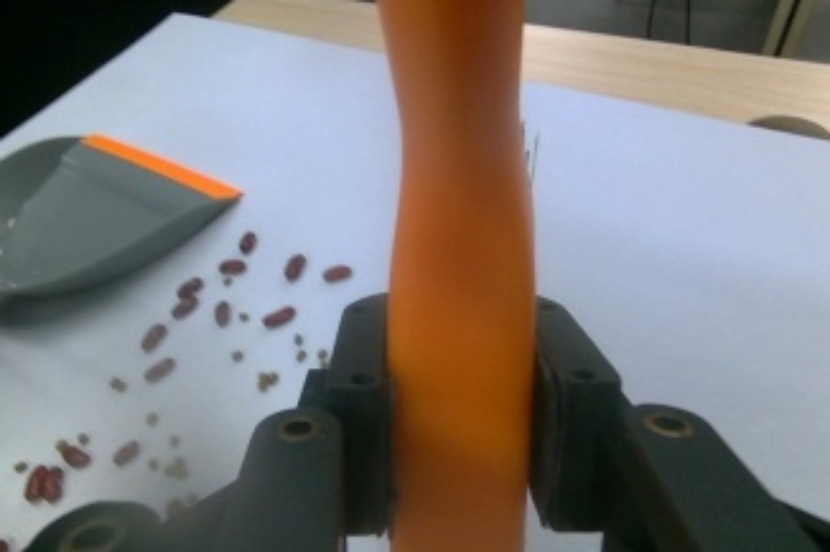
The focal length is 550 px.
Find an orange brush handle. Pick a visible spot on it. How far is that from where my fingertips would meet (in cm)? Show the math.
Where the fingertips would meet: pixel (442, 346), depth ≈ 11.2 cm
Orange brush handle: pixel (462, 291), depth ≈ 8.0 cm
Forward = object depth − fingertip depth = 8.0 − 11.2 = -3.2 cm
Right of the fingertips ≈ 0.0 cm
Down from the fingertips ≈ -1.0 cm
Total distance = √(forward² + right² + down²) = √((-3.2)² + 0.0² + (-1.0)²) = 3.4 cm
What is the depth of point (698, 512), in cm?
5.4
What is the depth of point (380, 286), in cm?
29.1
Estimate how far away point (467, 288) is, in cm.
8.0
